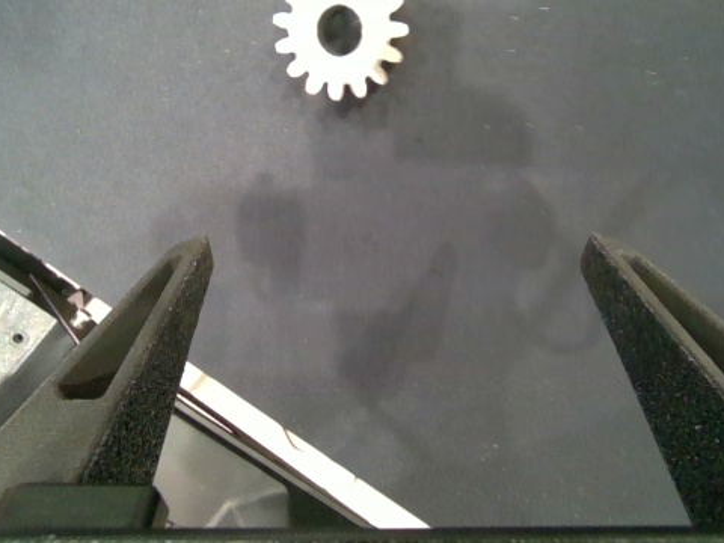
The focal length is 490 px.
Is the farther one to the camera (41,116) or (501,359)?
(501,359)

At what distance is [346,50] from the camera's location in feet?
0.559

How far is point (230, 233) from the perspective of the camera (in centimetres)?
21.3

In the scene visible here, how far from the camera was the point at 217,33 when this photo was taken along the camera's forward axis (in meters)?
0.178

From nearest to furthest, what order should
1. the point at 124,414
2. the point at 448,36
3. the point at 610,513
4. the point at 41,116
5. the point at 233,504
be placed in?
the point at 124,414
the point at 448,36
the point at 41,116
the point at 610,513
the point at 233,504

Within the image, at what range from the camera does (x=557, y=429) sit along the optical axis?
9.81 inches

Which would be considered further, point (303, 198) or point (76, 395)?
point (303, 198)

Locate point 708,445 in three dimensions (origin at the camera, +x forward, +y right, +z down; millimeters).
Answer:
(80, 56, 28)

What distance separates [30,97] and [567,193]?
0.713ft

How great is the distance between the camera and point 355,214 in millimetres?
206

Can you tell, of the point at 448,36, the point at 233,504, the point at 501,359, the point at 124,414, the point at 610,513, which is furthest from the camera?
the point at 233,504

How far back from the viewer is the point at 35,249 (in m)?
0.222

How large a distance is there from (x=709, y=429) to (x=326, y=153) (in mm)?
153

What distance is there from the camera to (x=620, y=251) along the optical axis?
11.6cm

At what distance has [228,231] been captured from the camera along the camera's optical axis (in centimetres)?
21.3

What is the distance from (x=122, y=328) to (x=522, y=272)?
0.546 ft

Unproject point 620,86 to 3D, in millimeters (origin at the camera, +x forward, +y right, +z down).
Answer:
(177, 93, -67)

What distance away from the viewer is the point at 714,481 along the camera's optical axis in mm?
79

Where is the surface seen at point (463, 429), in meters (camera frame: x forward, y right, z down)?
(0.253, 0.052, 0.081)

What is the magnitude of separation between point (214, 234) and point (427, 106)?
104 millimetres

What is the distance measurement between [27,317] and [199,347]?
0.151m

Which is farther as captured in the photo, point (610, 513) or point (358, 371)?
point (610, 513)

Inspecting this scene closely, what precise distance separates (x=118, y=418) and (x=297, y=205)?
142mm
